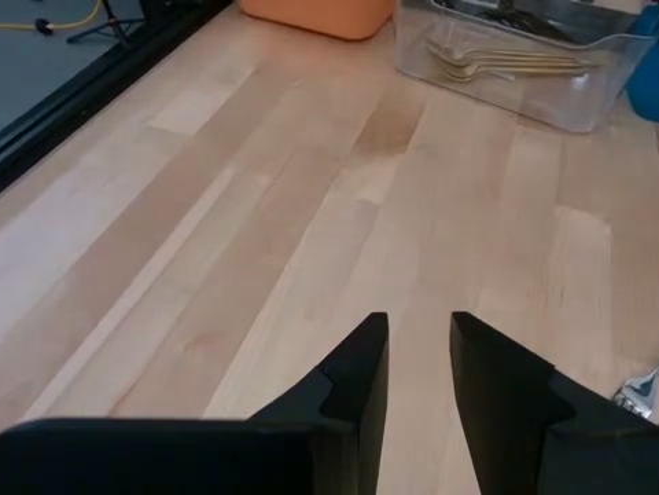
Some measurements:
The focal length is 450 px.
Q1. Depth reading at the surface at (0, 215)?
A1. 365 millimetres

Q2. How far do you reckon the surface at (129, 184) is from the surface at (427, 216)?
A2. 246 millimetres

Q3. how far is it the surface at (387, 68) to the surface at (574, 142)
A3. 215 millimetres

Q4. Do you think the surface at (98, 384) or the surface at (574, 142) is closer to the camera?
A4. the surface at (98, 384)

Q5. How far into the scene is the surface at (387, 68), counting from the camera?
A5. 494 millimetres

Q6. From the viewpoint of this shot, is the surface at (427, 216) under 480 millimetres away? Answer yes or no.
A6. yes

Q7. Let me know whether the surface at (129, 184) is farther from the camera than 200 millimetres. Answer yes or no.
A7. yes

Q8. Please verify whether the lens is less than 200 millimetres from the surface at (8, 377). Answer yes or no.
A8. no

